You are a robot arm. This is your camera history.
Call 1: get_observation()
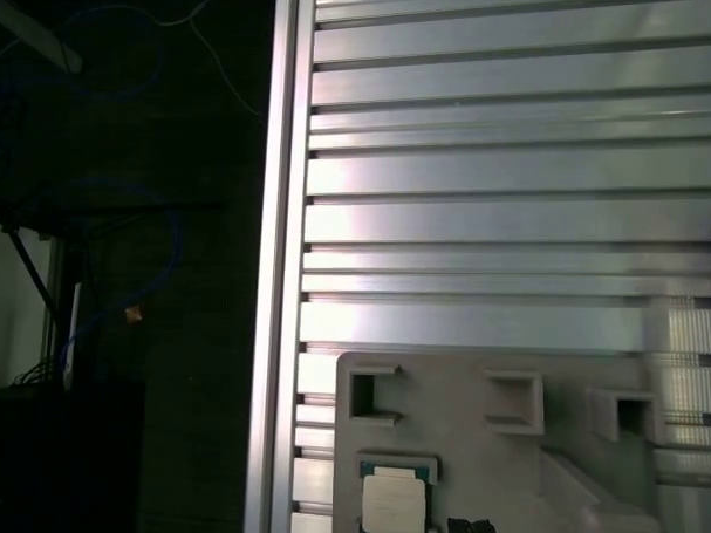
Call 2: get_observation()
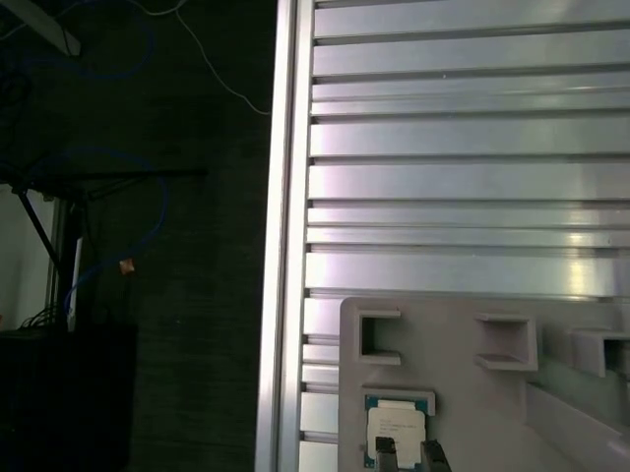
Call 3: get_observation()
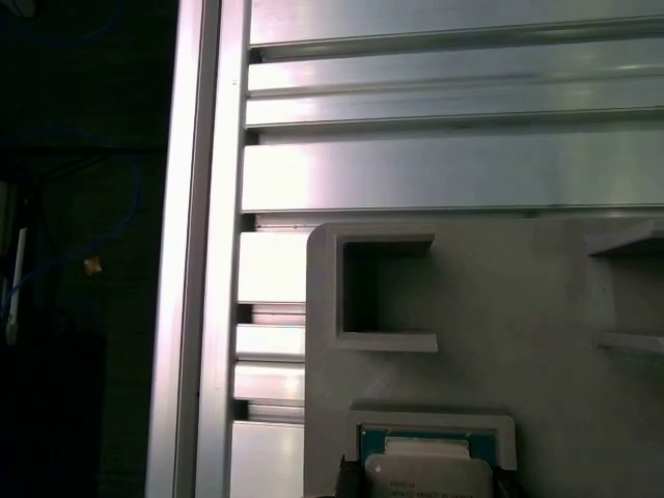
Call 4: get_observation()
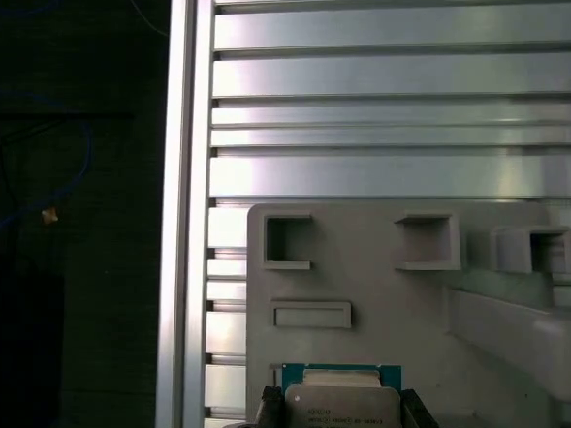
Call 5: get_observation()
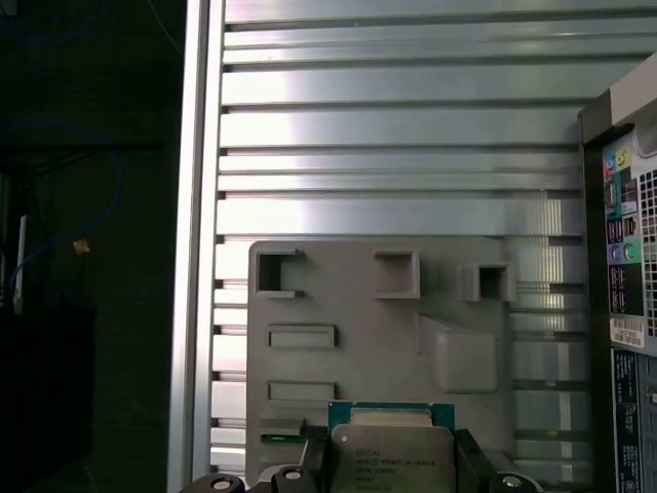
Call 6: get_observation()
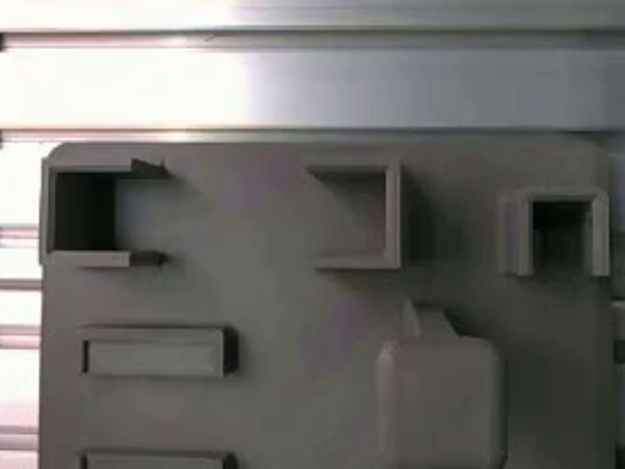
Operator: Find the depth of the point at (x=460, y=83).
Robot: about 34.7 cm
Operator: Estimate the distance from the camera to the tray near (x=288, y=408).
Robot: about 34.8 cm
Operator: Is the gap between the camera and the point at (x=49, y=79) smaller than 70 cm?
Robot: yep
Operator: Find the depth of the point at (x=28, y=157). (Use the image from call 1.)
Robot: about 129.5 cm
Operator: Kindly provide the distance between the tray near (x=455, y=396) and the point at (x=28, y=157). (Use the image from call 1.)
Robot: about 144.3 cm
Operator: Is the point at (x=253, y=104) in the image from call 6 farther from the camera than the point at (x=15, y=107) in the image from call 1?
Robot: nope
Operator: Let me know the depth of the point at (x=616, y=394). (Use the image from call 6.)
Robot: about 34.2 cm
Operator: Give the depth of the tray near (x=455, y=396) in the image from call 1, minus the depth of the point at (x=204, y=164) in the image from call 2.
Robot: -84.4 cm
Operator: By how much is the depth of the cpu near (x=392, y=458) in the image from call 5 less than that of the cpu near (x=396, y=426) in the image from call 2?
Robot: 17.9 cm
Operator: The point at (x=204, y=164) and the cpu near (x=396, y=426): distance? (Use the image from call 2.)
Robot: about 102.9 cm
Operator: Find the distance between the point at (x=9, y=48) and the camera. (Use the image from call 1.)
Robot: about 136.9 cm
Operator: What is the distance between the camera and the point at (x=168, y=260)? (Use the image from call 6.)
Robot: about 35.3 cm
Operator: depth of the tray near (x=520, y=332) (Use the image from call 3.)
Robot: about 14.6 cm
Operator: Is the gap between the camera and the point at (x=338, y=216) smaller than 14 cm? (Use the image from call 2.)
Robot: nope
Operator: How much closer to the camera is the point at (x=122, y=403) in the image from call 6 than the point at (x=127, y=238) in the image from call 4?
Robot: 74.2 cm
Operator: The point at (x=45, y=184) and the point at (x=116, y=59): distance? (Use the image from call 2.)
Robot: about 46.0 cm
